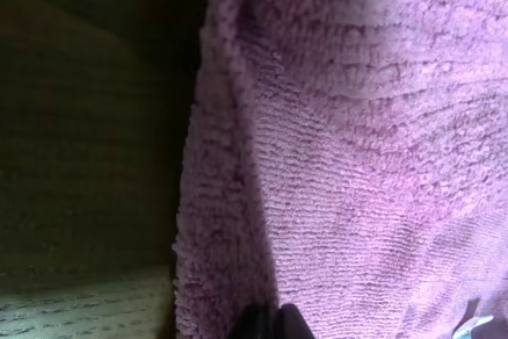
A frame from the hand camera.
the cloth seen at (412, 100) depth along approach from fingertips ... 0.054m
Vertical direction from the tool axis to the cloth seen at (412, 100) in wrist view ... Up
the cloth seen at (412, 100) left-right relation to gripper ... Right
